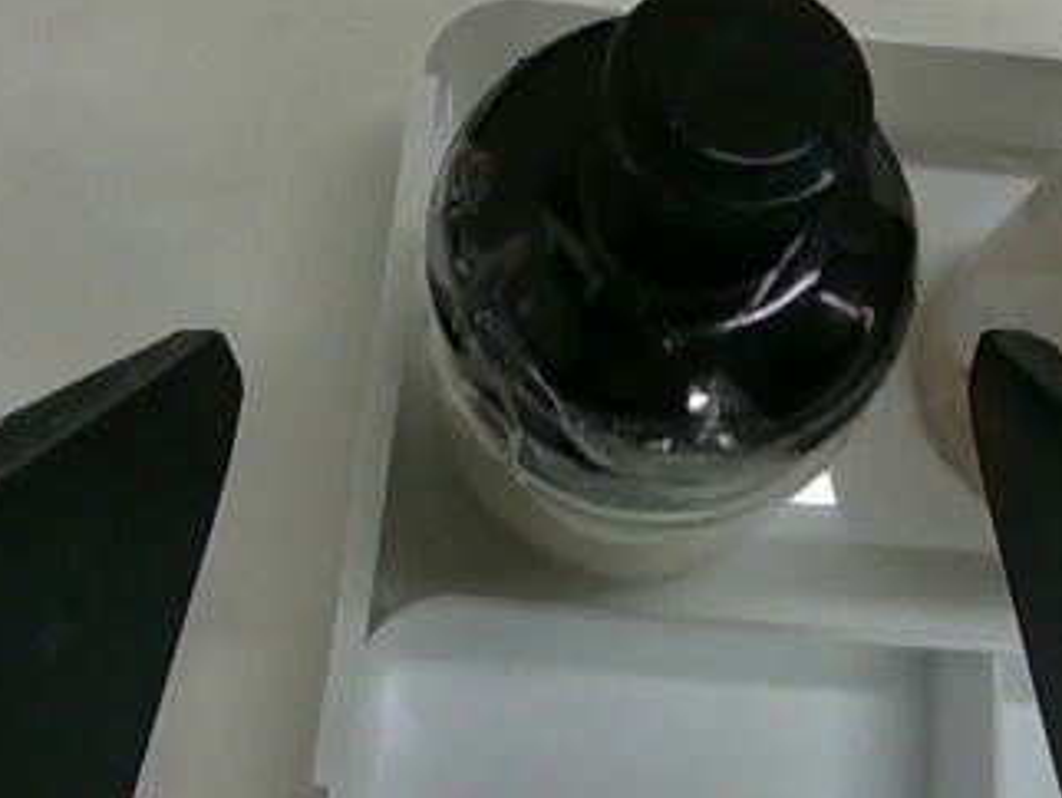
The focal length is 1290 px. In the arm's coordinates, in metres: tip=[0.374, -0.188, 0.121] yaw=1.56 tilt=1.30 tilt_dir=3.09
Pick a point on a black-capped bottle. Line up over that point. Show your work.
Black-capped bottle: at (674, 235)
Where the gripper would land: (597, 362)
Gap right in the picture ≈ 0.004 m
Gap up in the picture ≈ 0.004 m
Picture right, in the arm's axes = (cos(yaw), sin(yaw)) = (cos(1.56), sin(1.56)) = (0.011, 1.000)
Picture up, in the arm's axes = (-sin(yaw), cos(yaw)) = (-1.000, 0.011)
Move = gap right · picture right + gap up · picture up = 0.004 · (0.011, 1.000) + 0.004 · (-1.000, 0.011) = (-0.004, 0.004) m
Goal = tip + move = (0.374, -0.188) + (-0.004, 0.004) = (0.370, -0.184) m
Distance to move = √((-0.004)² + 0.004²) = 0.006 m
Lined up already (within 0.02 m)? 0.006 < 0.02, so yes
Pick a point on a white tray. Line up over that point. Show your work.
White tray: at (747, 776)
Where the gripper would land: (597, 362)
Gap right in the picture ≈ 0.036 m
Gap up in the picture ≈ -0.044 m
Picture right, in the arm's axes = (cos(yaw), sin(yaw)) = (cos(1.56), sin(1.56)) = (0.011, 1.000)
Picture up, in the arm's axes = (-sin(yaw), cos(yaw)) = (-1.000, 0.011)
Move = gap right · picture right + gap up · picture up = 0.036 · (0.011, 1.000) + (-0.044) · (-1.000, 0.011) = (0.044, 0.036) m
Goal = tip + move = (0.374, -0.188) + (0.044, 0.036) = (0.418, -0.152) m
Distance to move = √(0.044² + 0.036²) = 0.057 m
Lined up already (within 0.02 m)? 0.057 ≥ 0.02, so no
